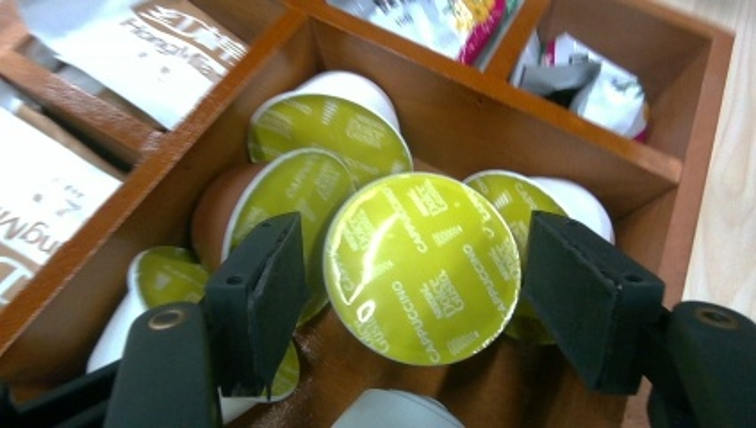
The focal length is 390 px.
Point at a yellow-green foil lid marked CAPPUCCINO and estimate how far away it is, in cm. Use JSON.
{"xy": [421, 261], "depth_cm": 10.3}
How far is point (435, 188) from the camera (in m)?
0.110
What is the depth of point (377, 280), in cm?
10.1
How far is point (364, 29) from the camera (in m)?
0.120
